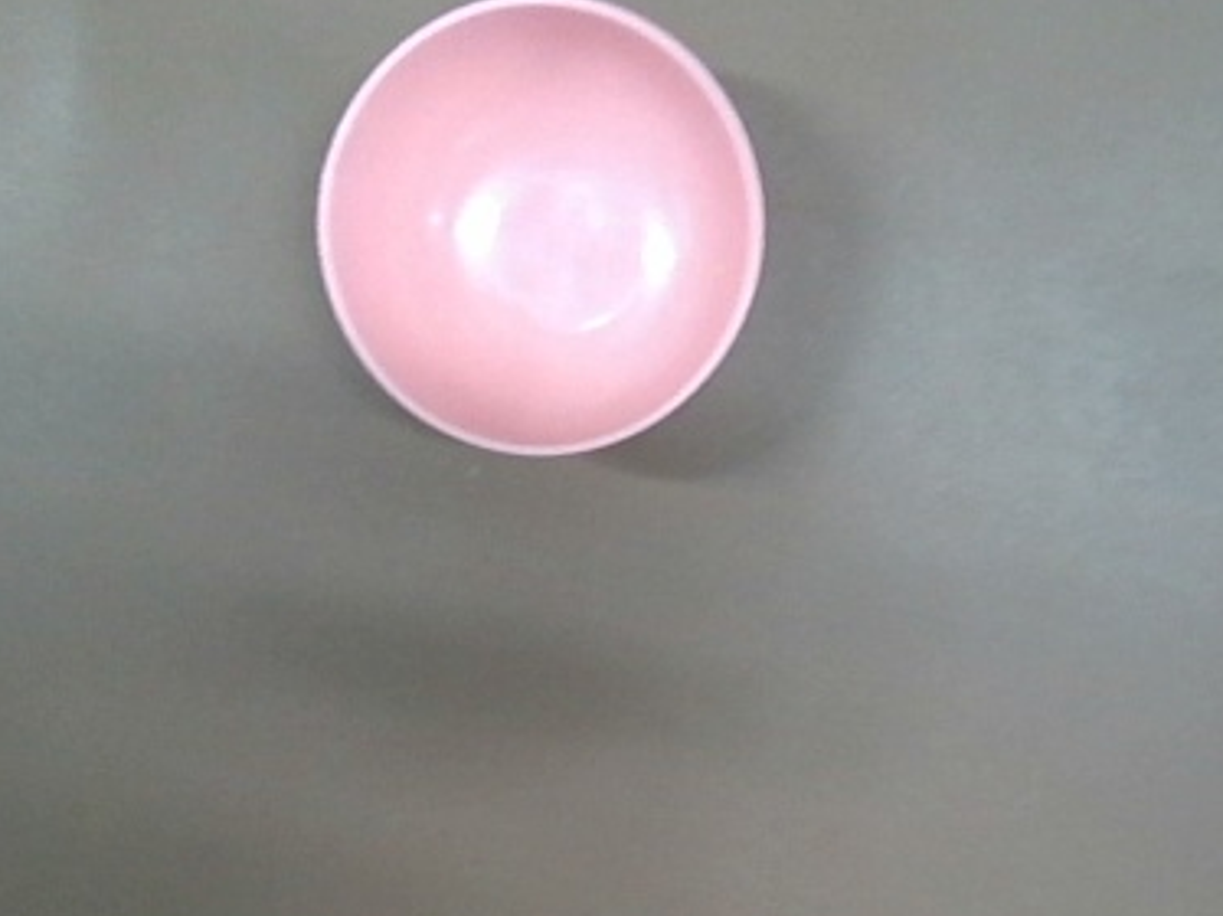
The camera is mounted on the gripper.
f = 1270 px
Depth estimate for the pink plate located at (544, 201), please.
Around 42.7 centimetres.
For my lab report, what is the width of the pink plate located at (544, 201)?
Around 13.7 centimetres.
